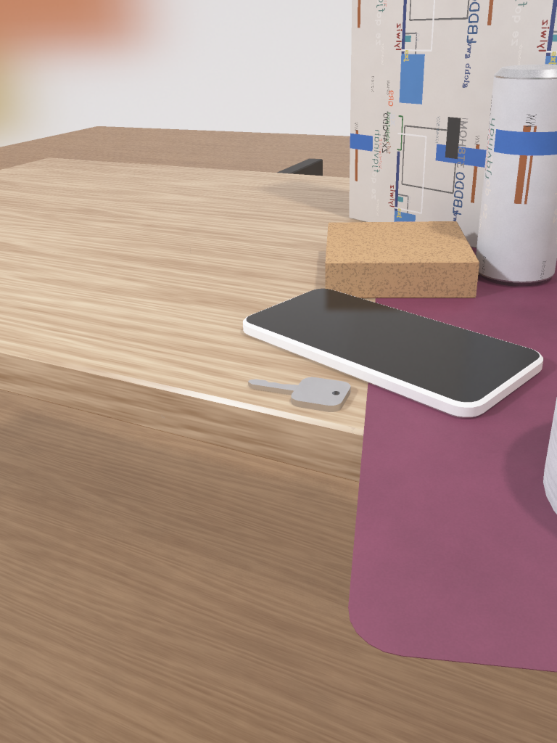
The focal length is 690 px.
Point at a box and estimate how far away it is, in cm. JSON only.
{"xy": [400, 260], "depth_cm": 44.4}
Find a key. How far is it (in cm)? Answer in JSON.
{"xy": [310, 392], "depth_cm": 33.6}
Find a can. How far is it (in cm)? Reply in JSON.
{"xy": [520, 178], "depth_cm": 43.1}
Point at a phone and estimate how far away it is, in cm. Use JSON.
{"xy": [397, 350], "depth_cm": 36.4}
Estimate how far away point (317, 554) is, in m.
1.143
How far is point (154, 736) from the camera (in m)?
0.861
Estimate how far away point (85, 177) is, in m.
0.849
